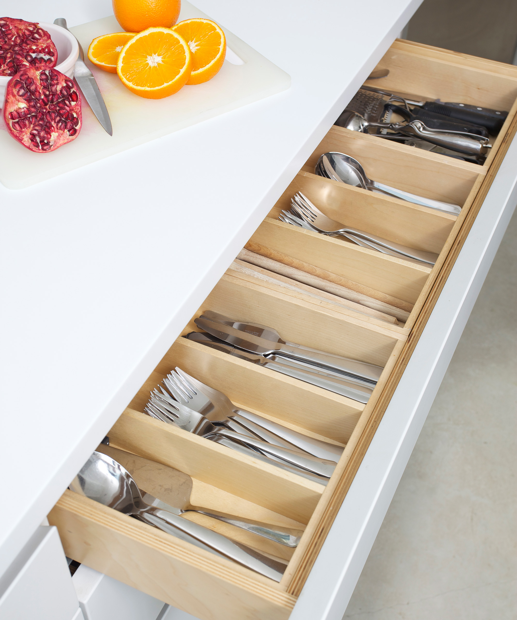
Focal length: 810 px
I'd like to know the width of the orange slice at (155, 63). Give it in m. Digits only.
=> 0.072
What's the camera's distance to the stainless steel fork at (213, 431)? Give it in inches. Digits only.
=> 31.7
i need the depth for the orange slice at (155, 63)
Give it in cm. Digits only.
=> 76.6
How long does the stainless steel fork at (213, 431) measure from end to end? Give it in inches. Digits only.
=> 7.7
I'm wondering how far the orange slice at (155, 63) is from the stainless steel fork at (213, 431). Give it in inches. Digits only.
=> 14.2
